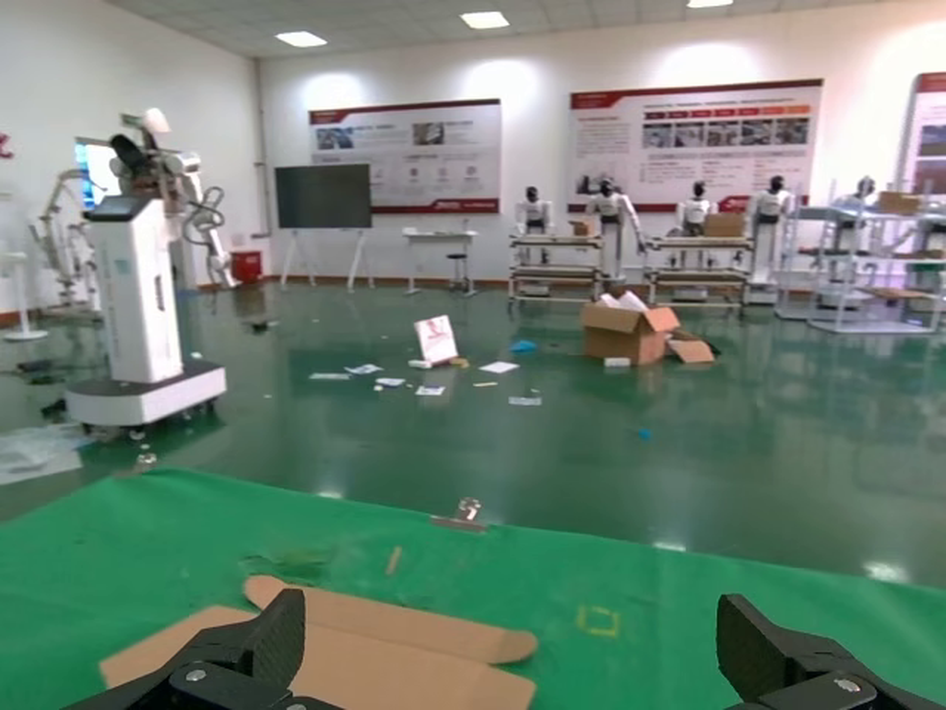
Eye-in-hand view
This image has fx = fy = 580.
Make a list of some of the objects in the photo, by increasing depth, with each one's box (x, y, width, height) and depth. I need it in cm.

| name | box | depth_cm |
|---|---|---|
| open cardboard box | [101, 577, 437, 133] | 51.2 |
| white humanoid robot | [65, 109, 170, 320] | 277.6 |
| open cardboard box | [581, 303, 134, 62] | 440.3 |
| flattened brown cardboard | [670, 330, 45, 34] | 460.3 |
| white humanoid robot | [817, 176, 61, 132] | 594.5 |
| white humanoid robot | [746, 176, 48, 129] | 638.4 |
| white humanoid robot | [671, 180, 47, 122] | 655.1 |
| wall poster | [568, 80, 255, 132] | 679.6 |
| white humanoid robot | [585, 179, 58, 102] | 698.7 |
| white humanoid robot | [516, 186, 38, 110] | 713.8 |
| wall poster | [309, 99, 192, 114] | 743.5 |
| white desk | [402, 229, 75, 68] | 778.5 |
| black display screen | [275, 164, 97, 65] | 781.5 |
| red box | [231, 251, 32, 33] | 818.3 |

